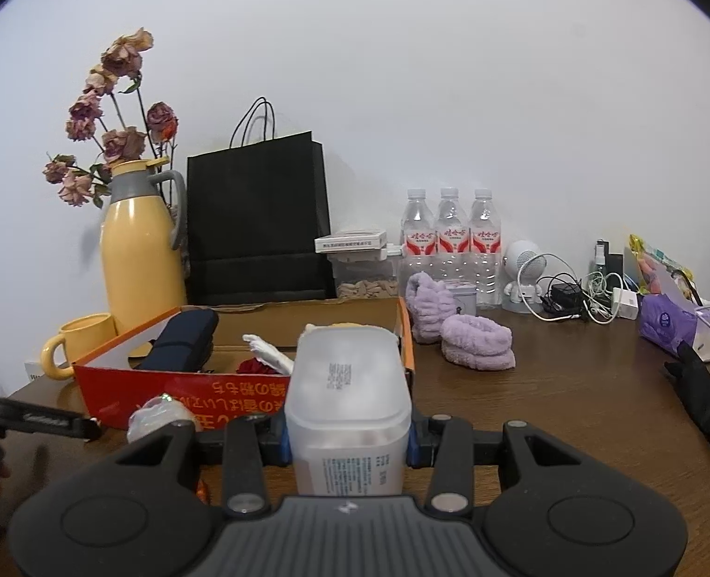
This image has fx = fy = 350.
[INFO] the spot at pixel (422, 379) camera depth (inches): 14.4
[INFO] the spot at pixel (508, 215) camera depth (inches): 24.8
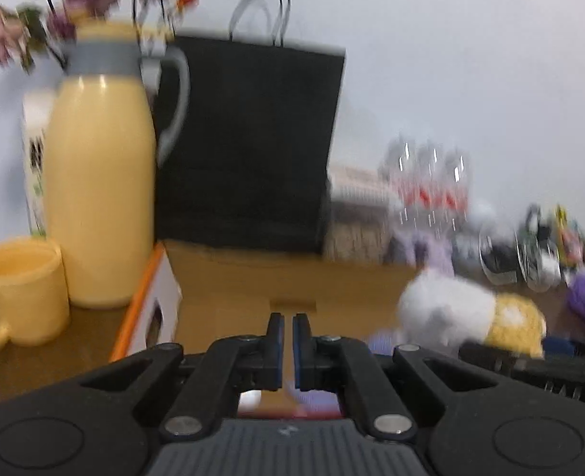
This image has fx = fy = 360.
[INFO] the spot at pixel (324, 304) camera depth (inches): 17.5
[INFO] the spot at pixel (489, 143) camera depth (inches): 25.6
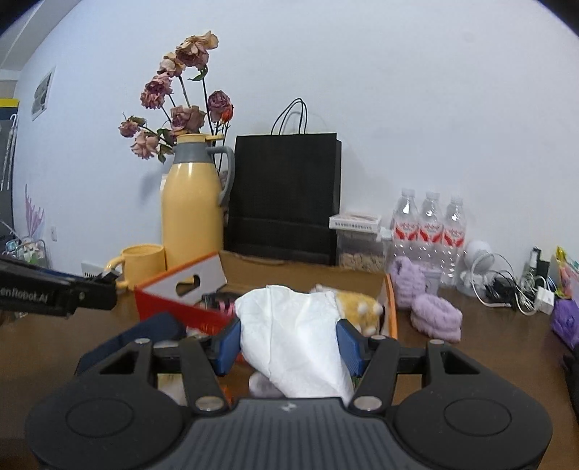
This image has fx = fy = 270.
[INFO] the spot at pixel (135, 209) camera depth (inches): 34.6
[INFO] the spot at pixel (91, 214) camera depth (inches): 38.6
